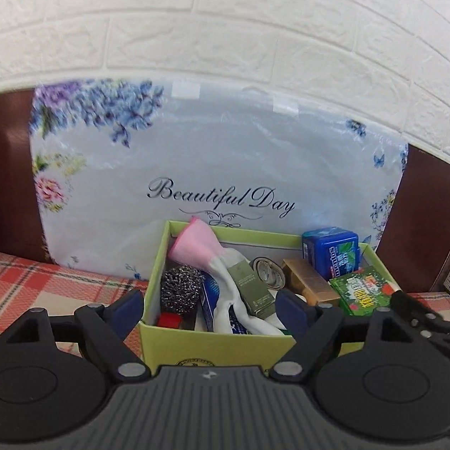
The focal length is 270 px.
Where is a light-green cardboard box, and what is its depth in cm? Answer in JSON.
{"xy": [213, 347], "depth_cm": 18.7}
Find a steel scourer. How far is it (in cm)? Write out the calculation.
Location: (181, 288)
Edges: (180, 315), (182, 264)
Size in the image = sqrt((182 - 180)**2 + (315 - 264)**2) = 51 px
Real size ~ 5.0 cm
Depth = focal length * real size / size in the image = 270 * 5.0 / 51 = 26.5 cm
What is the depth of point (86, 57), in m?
0.24
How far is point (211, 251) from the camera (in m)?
0.27
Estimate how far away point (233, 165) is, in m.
0.28
